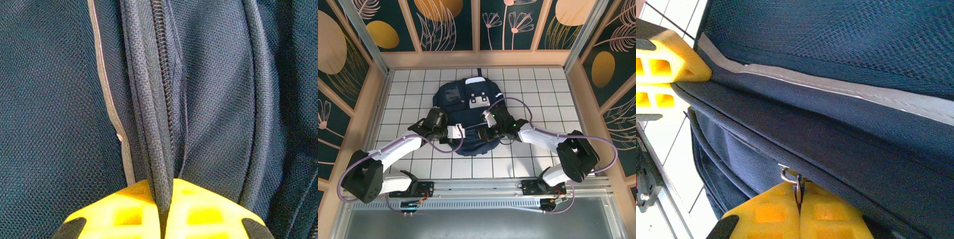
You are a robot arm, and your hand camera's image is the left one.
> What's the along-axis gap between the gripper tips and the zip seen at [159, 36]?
Estimated 29 millimetres.
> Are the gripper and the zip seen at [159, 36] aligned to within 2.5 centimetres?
No
